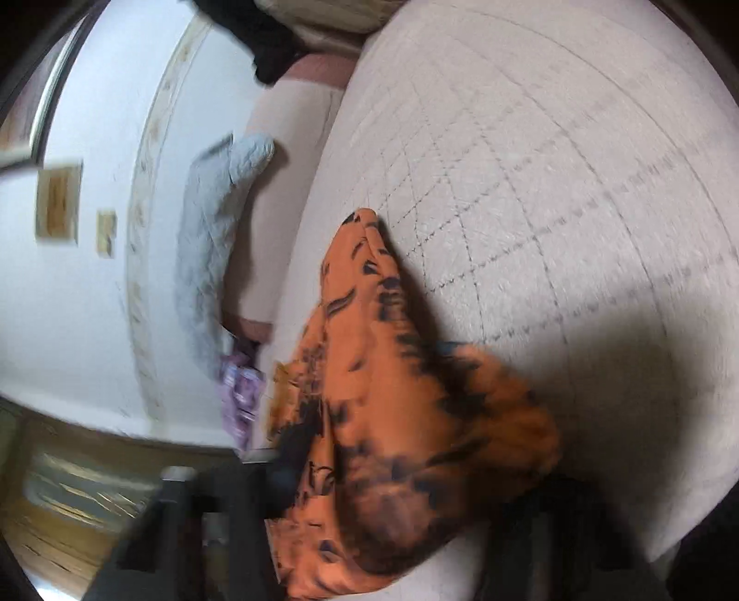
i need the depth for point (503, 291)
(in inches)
4.5 in
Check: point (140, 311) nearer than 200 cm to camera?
yep
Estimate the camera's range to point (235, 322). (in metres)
0.728 m
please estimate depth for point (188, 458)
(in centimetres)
112.6 cm
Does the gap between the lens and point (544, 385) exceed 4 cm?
yep
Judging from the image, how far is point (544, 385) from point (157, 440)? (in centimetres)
167.3 cm
